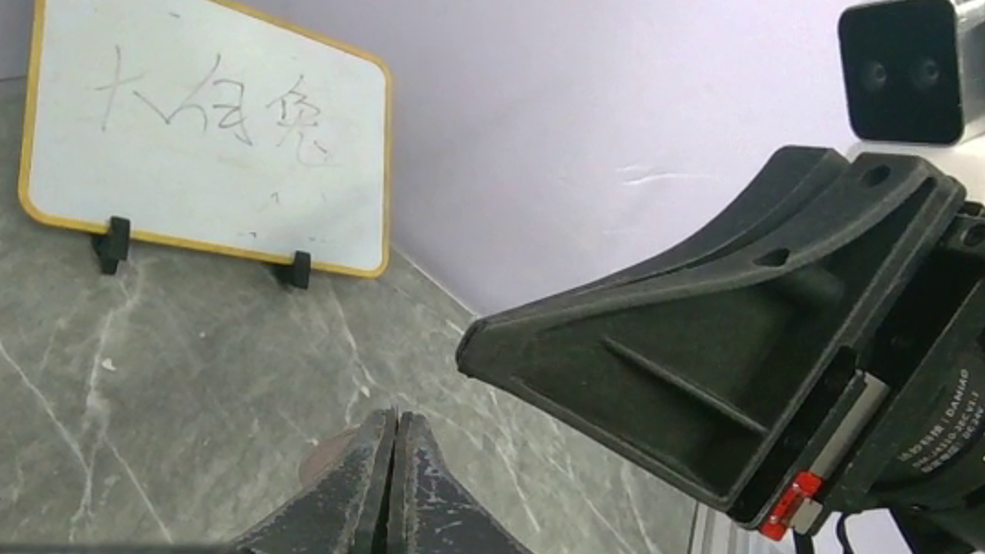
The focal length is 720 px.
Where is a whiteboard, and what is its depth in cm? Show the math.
Position in the image: (194, 117)
Edges: (30, 78), (388, 136)
Apparent size = sqrt((388 - 30)^2 + (136 - 78)^2) = 363 px
Actual size ≈ 29.4 cm
Depth = focal length * actual size / apparent size = 720 * 29.4 / 363 = 58.3 cm
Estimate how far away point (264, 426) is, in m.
0.50
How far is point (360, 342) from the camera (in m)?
0.61
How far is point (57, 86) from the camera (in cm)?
49.7
